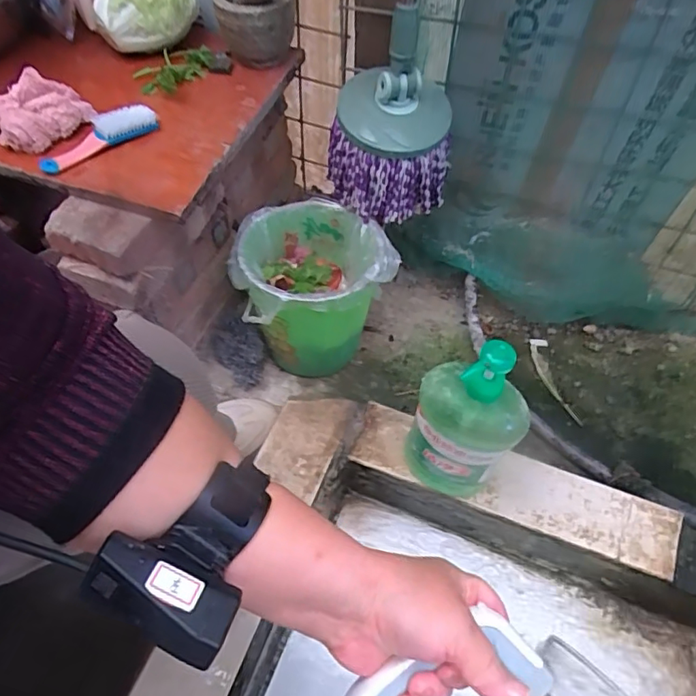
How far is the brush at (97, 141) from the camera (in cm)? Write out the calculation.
Opposite edges: (39, 164), (155, 112)
Actual size across the view ≈ 16.2 cm
Size in the image = √((155 - 39)² + (164 - 112)²) = 127 px
Focal length ≈ 530 px
Distance from the camera = focal length · actual size / size in the image = 530 · 16.2 / 127 = 67.6 cm
